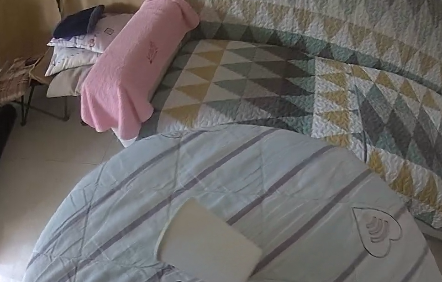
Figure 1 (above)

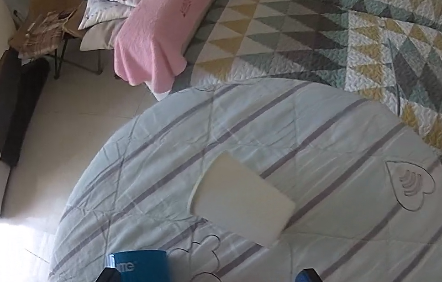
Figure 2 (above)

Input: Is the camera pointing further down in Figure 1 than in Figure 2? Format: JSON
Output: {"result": "no"}
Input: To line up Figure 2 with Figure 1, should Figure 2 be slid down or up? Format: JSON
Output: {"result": "down"}
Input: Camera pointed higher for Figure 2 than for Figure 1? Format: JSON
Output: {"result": "no"}
